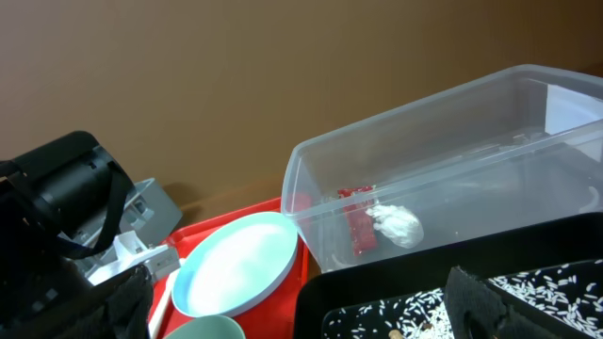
Is the red tray at x=267, y=321 sitting left or right of the fingertips? Answer in JSON.
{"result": "left"}

Report the red tray at x=267, y=321's offset above or below the gripper's aim line in the gripper's frame. I need it in cm. Answer in JSON. Count up as positive.
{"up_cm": -20.9}

How far does the hand need to go straight ahead to be even with the red tray at x=267, y=321? I need it in cm. Answer in JSON.
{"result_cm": 15.3}

